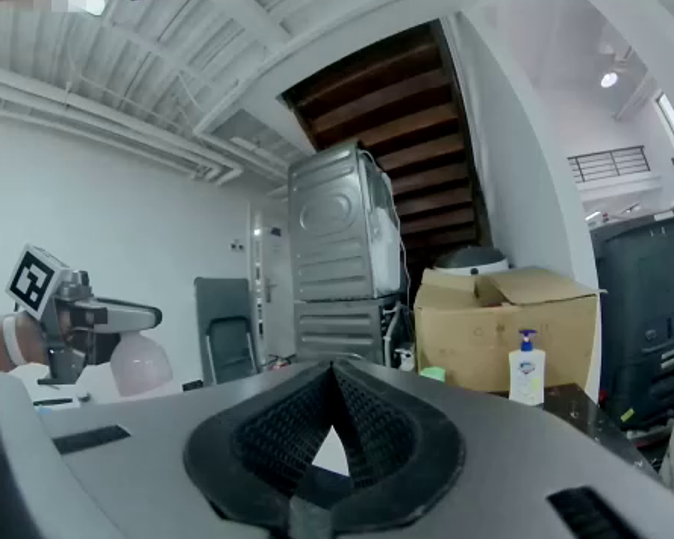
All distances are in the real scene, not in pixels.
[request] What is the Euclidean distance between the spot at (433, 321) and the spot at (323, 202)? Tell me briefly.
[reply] They're about 82.0 cm apart.
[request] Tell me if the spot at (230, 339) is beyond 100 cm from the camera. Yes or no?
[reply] Yes
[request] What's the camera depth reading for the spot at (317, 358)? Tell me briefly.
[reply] It's about 117.5 cm away.
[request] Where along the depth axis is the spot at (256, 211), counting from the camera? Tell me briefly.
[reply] I'd say 276.2 cm.
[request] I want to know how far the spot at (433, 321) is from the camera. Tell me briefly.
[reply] Roughly 66.2 cm from the viewpoint.
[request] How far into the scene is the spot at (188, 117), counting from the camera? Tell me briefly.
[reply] It's 161.9 cm away.
